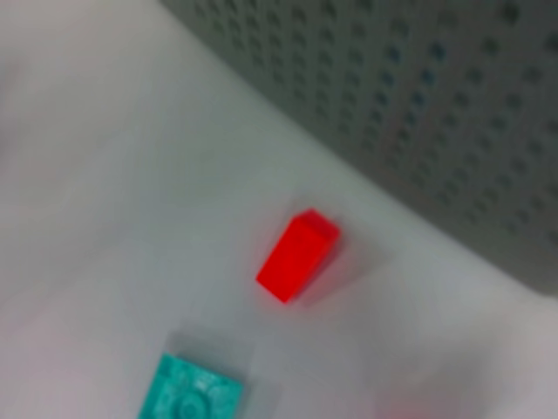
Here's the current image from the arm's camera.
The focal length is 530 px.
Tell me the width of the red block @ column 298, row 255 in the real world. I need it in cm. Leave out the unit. 1.7
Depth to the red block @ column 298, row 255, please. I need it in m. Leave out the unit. 0.198
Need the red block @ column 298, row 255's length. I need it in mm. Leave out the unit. 36
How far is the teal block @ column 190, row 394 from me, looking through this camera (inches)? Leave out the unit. 7.7
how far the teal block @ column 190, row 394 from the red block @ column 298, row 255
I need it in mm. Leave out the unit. 64
